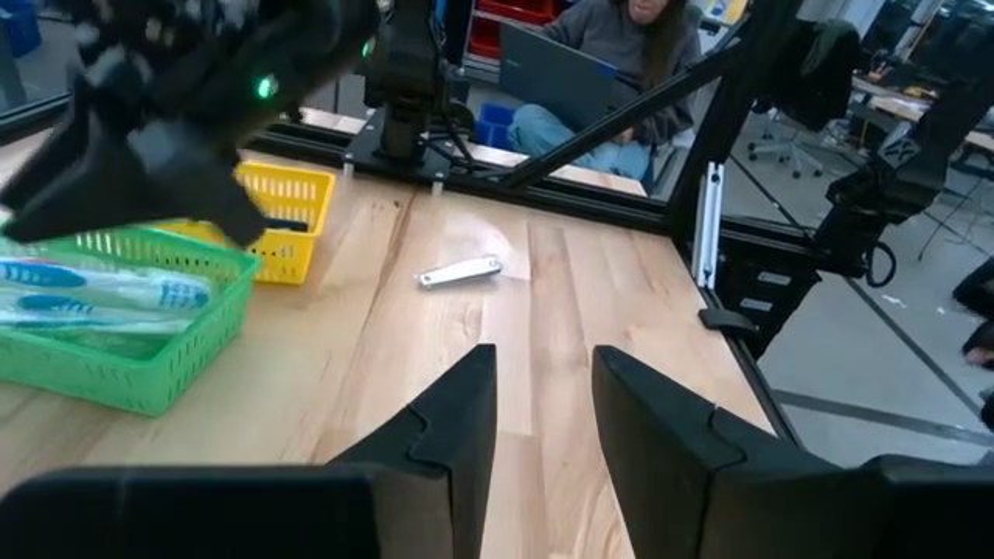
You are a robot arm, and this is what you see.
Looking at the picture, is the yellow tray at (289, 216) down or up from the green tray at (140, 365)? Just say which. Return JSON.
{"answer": "up"}
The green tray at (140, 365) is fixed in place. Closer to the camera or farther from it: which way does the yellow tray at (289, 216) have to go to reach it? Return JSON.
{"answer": "closer"}
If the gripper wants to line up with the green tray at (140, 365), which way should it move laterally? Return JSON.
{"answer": "left"}
